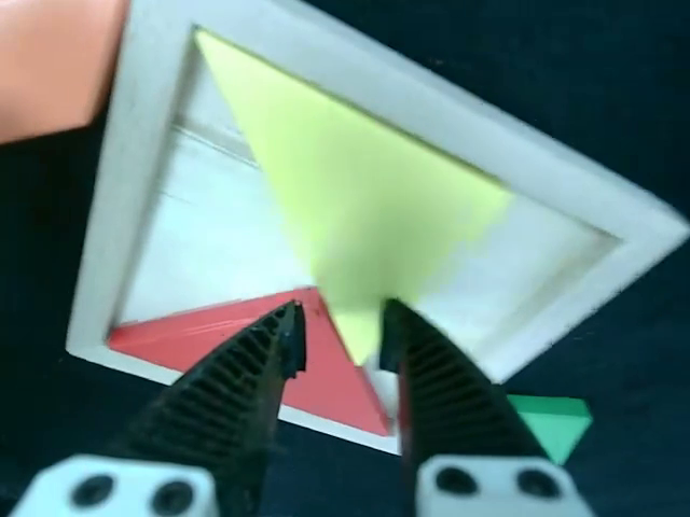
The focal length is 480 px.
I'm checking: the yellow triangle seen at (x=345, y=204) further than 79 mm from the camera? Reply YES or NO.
YES
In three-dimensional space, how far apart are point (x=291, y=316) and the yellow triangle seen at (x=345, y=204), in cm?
Approximately 3.2 cm
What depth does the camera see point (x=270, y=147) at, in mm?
Approximately 109 mm
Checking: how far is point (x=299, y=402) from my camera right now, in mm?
Approximately 174 mm
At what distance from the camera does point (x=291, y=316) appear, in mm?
Approximately 123 mm
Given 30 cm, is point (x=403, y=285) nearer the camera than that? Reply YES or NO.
YES
